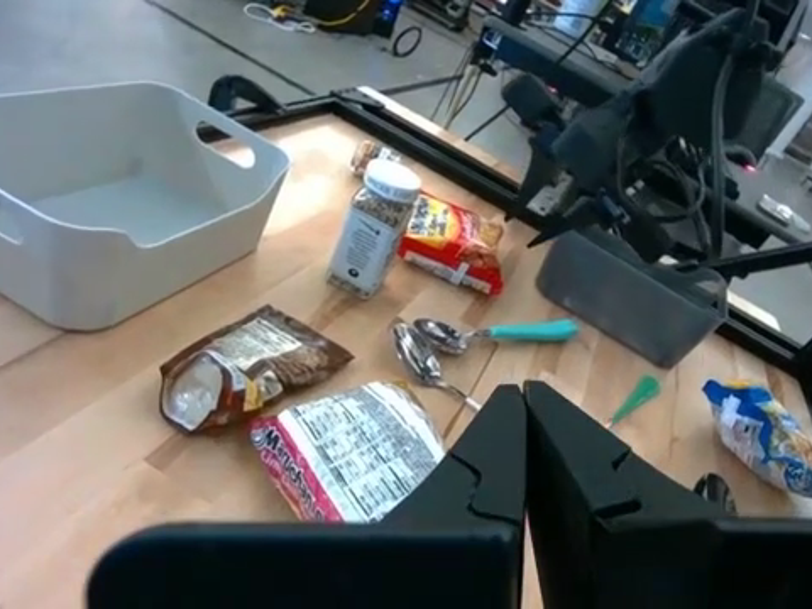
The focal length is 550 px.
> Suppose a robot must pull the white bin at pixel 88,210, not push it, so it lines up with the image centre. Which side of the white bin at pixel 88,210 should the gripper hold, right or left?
right
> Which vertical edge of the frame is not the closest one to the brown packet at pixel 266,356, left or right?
right
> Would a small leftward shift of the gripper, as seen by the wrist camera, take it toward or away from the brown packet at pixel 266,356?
toward
